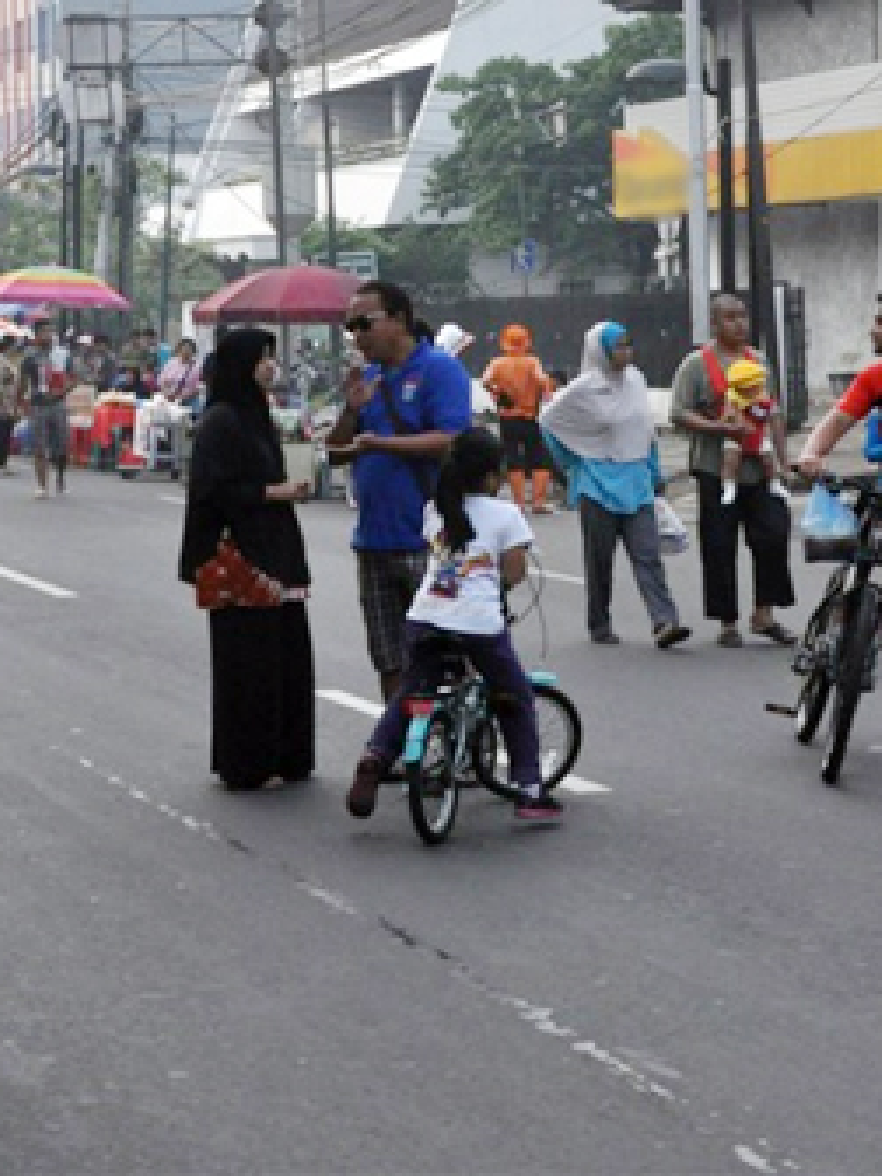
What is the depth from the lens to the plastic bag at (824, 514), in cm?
1282.0
